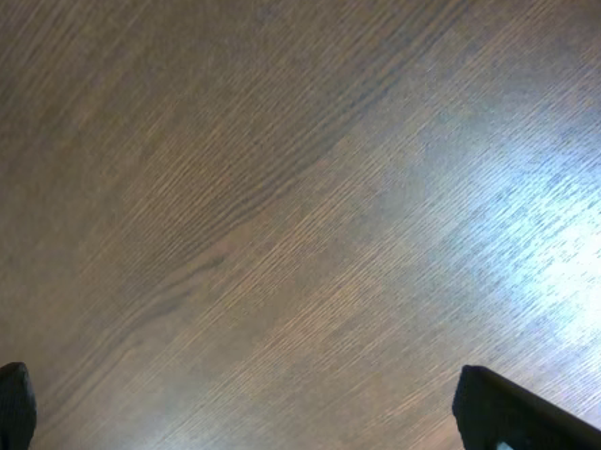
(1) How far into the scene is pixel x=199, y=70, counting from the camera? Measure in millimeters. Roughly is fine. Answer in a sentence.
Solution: I'd estimate 278 mm.
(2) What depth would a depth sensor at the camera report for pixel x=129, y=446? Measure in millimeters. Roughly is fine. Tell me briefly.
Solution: Close to 357 mm.
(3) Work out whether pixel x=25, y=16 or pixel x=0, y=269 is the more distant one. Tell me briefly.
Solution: pixel x=0, y=269
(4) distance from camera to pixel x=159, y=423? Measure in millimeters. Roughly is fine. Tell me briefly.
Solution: 351 mm or so.
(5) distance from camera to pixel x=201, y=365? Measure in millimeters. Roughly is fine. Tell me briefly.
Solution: Close to 338 mm.
